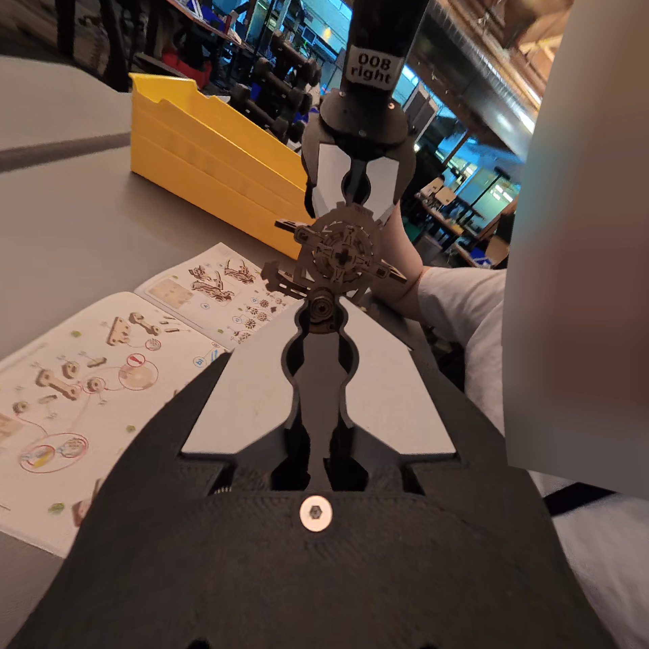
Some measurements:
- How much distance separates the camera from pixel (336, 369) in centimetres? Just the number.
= 31.4
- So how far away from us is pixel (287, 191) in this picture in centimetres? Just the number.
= 36.3
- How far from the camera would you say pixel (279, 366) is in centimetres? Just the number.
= 8.9
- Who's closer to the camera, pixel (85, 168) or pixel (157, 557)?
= pixel (157, 557)
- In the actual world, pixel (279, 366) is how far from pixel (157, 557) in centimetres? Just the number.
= 5.2
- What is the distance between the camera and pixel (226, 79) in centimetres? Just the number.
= 445.1
